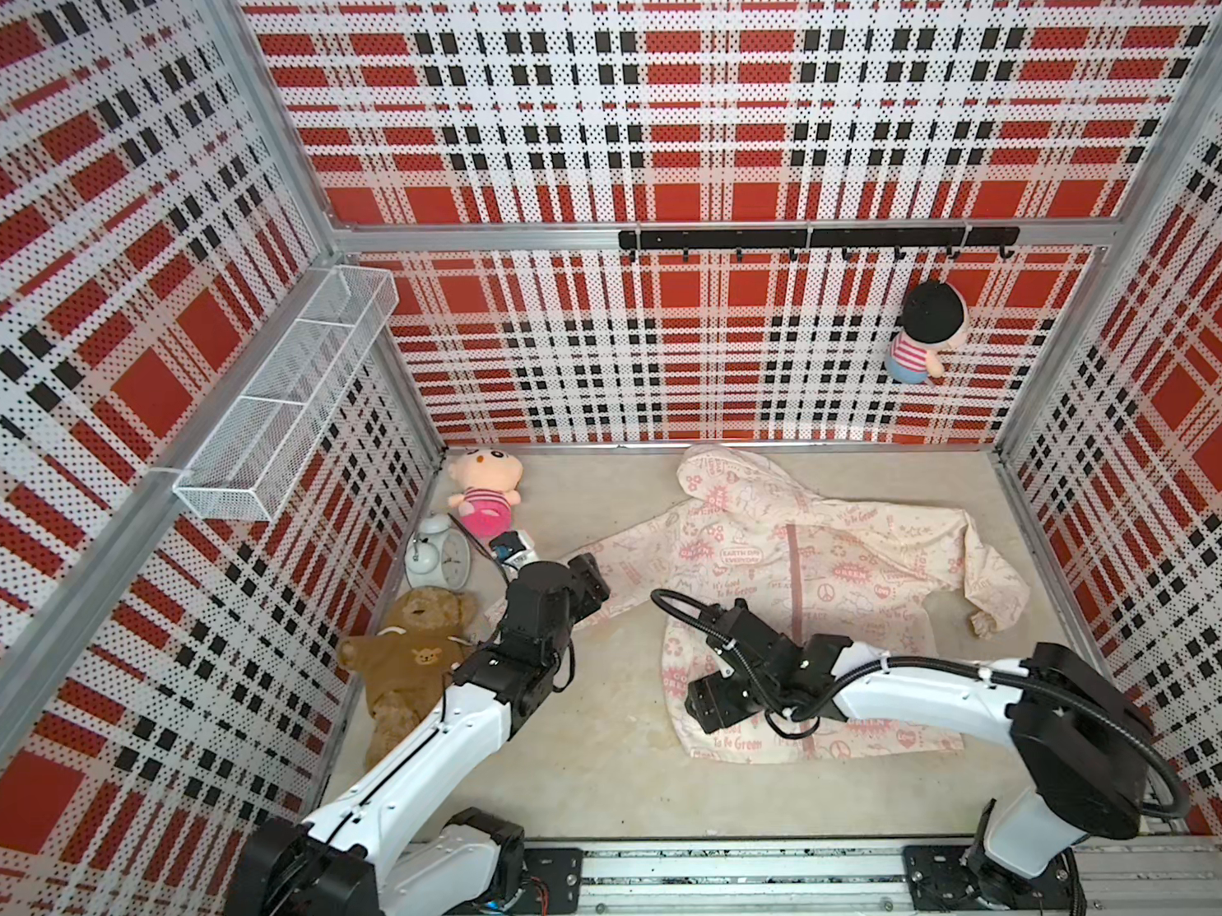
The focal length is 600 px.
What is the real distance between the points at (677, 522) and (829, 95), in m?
0.677
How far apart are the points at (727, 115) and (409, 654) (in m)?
0.869
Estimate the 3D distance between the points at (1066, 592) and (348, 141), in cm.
133.3
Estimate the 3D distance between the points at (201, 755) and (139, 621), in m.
0.182
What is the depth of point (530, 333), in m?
1.075
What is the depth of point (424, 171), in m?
0.857
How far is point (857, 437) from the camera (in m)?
1.272
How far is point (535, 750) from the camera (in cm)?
85.8
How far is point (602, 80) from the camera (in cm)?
77.1
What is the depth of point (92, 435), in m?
0.570
